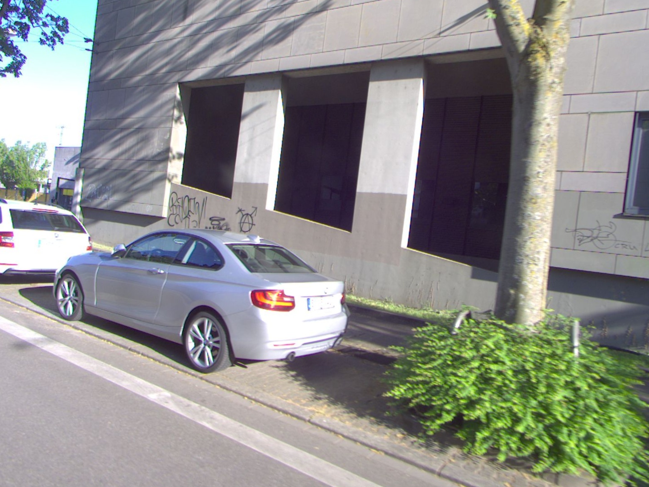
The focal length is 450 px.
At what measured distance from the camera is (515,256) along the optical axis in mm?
4045

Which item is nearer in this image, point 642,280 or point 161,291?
point 161,291

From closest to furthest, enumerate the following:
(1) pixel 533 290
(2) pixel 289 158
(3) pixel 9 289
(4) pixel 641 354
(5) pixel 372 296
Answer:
(1) pixel 533 290
(4) pixel 641 354
(3) pixel 9 289
(5) pixel 372 296
(2) pixel 289 158

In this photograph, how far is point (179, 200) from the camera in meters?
13.4

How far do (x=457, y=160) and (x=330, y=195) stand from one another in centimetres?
851

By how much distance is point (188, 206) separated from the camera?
1328 centimetres

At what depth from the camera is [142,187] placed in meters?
14.2

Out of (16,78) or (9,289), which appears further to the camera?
(16,78)

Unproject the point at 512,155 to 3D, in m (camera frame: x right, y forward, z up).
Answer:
(1.78, 4.13, 0.80)

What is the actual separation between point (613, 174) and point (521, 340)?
16.0ft

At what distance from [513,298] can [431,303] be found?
16.4 ft

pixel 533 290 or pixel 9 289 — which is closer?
pixel 533 290

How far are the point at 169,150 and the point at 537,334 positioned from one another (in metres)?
12.2

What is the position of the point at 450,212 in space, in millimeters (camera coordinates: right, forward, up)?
(4492, 15649, 1054)

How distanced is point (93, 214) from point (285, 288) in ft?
45.3

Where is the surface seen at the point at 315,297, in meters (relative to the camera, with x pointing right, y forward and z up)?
(-0.09, 4.77, -0.56)

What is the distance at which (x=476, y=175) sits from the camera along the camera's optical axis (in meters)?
15.2

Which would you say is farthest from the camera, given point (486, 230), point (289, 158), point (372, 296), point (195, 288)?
point (289, 158)

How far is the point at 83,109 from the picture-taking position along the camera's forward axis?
16.2m

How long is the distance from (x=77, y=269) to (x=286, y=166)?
47.1 feet

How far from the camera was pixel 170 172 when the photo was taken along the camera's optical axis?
13677 millimetres

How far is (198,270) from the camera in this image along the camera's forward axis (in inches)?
197

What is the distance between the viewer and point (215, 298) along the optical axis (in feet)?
15.1
